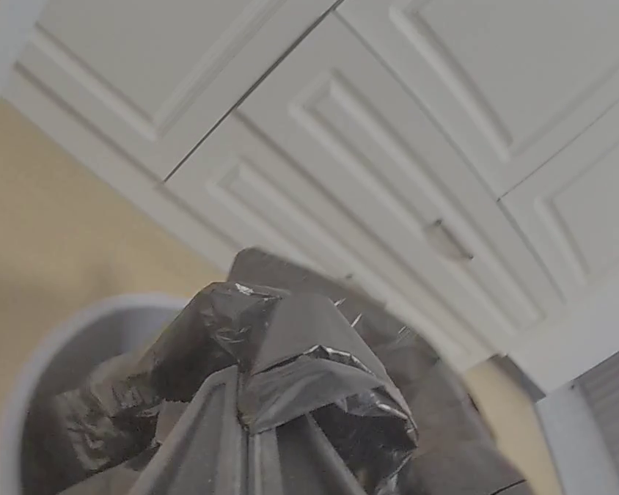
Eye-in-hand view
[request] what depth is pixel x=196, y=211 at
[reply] 607 millimetres
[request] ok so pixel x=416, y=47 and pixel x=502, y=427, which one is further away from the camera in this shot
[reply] Pixel x=502, y=427
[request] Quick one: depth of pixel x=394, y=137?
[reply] 518 millimetres
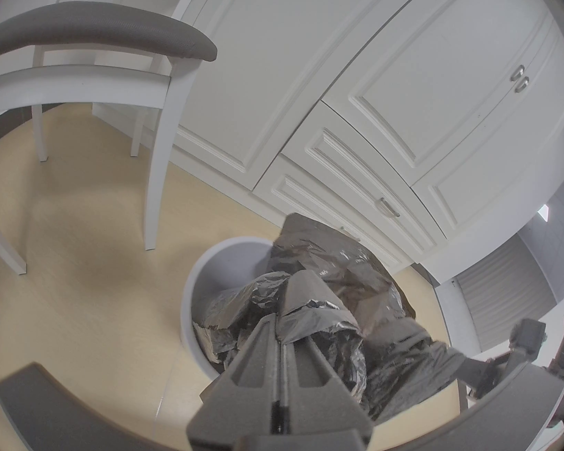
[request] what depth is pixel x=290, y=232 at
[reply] 299 millimetres
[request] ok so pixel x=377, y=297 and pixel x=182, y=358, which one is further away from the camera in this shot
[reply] Pixel x=182, y=358
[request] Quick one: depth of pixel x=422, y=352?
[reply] 123 millimetres
